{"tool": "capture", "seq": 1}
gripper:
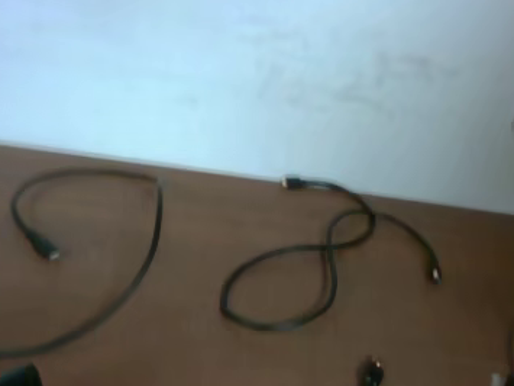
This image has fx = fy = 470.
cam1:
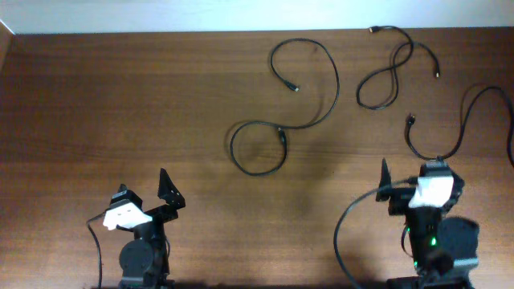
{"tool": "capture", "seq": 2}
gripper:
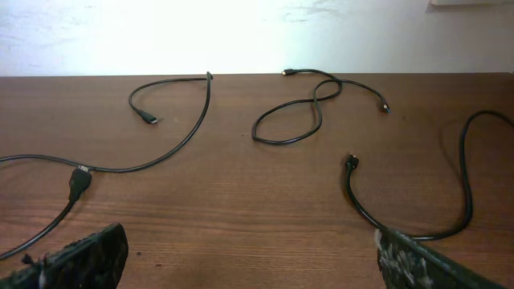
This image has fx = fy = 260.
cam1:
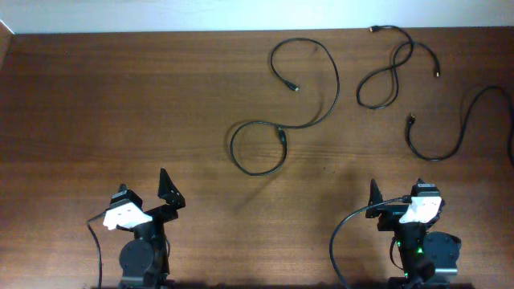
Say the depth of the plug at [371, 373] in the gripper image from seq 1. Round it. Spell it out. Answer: thirty-nine centimetres
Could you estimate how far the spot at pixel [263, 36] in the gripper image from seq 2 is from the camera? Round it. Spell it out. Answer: fifty-six centimetres
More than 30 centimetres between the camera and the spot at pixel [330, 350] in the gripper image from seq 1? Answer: yes
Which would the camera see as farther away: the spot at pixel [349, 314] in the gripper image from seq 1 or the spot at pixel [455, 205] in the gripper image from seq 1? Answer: the spot at pixel [455, 205] in the gripper image from seq 1
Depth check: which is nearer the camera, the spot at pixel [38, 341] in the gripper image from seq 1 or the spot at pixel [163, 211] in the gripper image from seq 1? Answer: the spot at pixel [38, 341] in the gripper image from seq 1
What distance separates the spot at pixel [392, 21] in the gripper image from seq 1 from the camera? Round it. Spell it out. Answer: fifty-five centimetres
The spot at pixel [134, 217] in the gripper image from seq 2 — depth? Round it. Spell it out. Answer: twenty-nine centimetres
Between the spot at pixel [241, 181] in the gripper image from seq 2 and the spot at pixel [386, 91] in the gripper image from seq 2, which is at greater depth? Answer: the spot at pixel [386, 91] in the gripper image from seq 2
